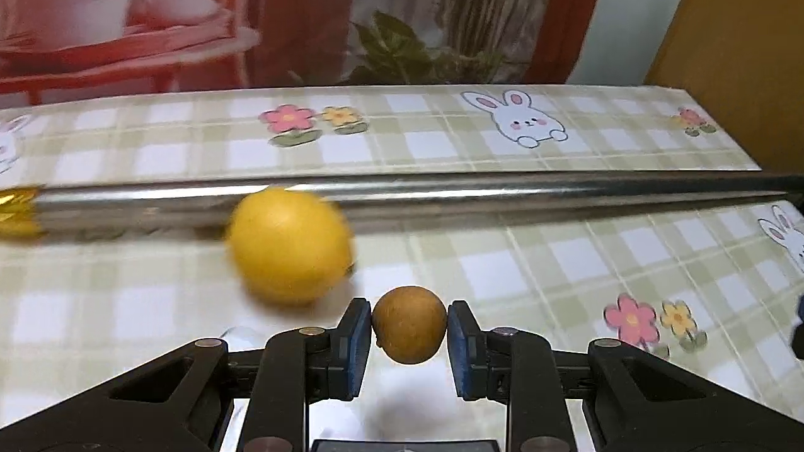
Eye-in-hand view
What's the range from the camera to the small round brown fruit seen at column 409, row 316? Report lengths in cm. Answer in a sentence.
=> The small round brown fruit seen at column 409, row 316 lies at roughly 14.0 centimetres from the camera.
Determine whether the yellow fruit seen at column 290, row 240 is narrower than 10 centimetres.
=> Yes
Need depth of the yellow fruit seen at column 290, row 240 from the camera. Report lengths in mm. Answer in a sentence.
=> From the viewpoint of this photo, the yellow fruit seen at column 290, row 240 is 205 millimetres away.
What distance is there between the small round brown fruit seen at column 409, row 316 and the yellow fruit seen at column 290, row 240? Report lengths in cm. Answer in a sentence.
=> In the real scene, the small round brown fruit seen at column 409, row 316 and the yellow fruit seen at column 290, row 240 are separated by 8.6 centimetres, point to point.
